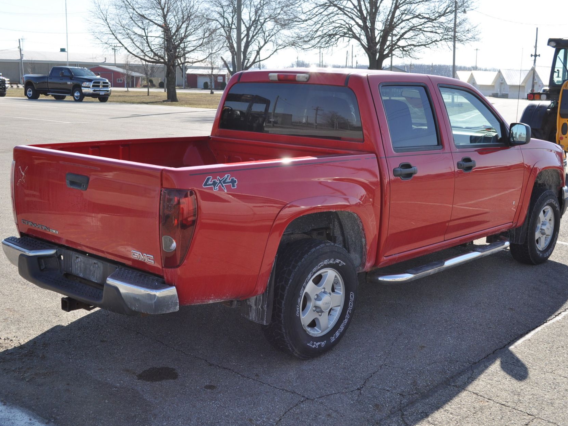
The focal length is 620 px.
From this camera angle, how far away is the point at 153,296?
337 cm

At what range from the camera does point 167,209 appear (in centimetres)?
334

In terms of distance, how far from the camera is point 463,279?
6073mm

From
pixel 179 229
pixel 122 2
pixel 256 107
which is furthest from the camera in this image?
pixel 122 2

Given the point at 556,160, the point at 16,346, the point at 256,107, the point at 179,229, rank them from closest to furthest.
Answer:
the point at 179,229
the point at 16,346
the point at 256,107
the point at 556,160

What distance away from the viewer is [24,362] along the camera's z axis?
4.02 m

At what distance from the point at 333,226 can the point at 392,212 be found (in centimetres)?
45

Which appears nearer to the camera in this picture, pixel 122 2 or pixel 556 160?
pixel 556 160

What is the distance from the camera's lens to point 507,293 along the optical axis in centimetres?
563

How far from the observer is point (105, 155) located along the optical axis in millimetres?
4902

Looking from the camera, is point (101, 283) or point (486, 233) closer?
point (101, 283)

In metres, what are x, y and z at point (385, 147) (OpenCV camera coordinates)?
(0.74, -0.48, 4.53)

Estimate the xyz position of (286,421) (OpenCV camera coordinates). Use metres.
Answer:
(0.02, 1.14, 3.40)

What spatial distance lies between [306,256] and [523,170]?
298 centimetres

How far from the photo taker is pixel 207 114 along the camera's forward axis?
2998 centimetres

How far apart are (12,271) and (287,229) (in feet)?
9.66

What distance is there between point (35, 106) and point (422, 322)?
30388 mm

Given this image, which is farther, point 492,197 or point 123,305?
point 492,197

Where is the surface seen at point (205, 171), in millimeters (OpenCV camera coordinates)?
(-429, -229, 3405)

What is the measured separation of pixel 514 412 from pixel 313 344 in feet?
4.26

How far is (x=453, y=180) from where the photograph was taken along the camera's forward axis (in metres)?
5.06

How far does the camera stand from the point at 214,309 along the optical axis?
507cm

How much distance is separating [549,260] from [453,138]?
246 centimetres
